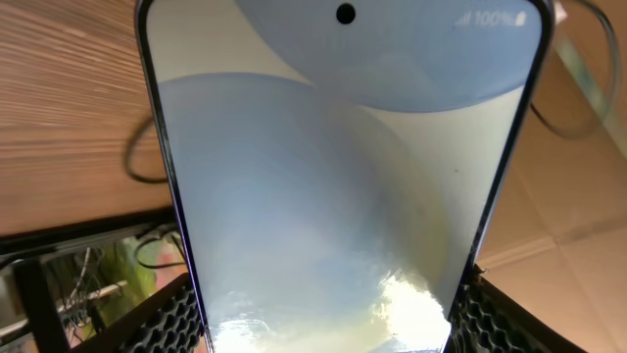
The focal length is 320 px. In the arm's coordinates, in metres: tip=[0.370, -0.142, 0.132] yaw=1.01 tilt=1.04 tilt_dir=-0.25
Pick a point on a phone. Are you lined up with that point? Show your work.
Phone: pixel (340, 107)
Going straight down, the gripper lands at: (311, 289)
Error right in the picture ≈ 0.024 m
Error up in the picture ≈ 0.039 m
Picture right, in the arm's axes = (cos(yaw), sin(yaw)) = (cos(1.01), sin(1.01)) = (0.532, 0.847)
Picture up, in the arm's axes = (-sin(yaw), cos(yaw)) = (-0.847, 0.532)
Move = error right × picture right + error up × picture up = 0.024 × (0.532, 0.847) + 0.039 × (-0.847, 0.532) = (-0.020, 0.041) m
New position = tip + move = (0.370, -0.142) + (-0.020, 0.041) = (0.350, -0.101) m
Distance to move = √((-0.020)² + 0.041²) = 0.046 m
Lined up (within 0.02 m)? 0.046 ≥ 0.02, so no
